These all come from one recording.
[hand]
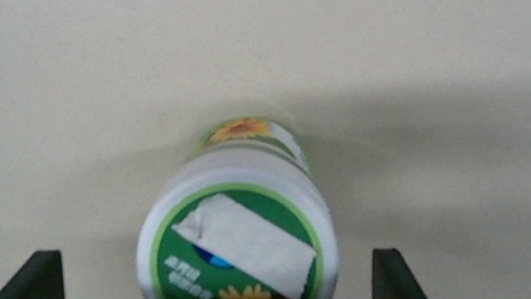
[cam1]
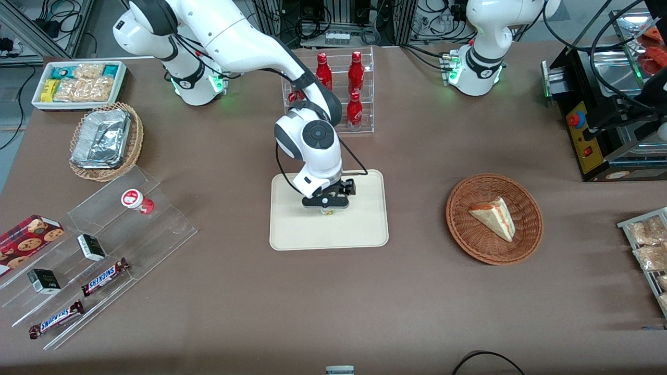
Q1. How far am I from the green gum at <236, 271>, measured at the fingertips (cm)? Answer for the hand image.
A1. Approx. 1.5cm

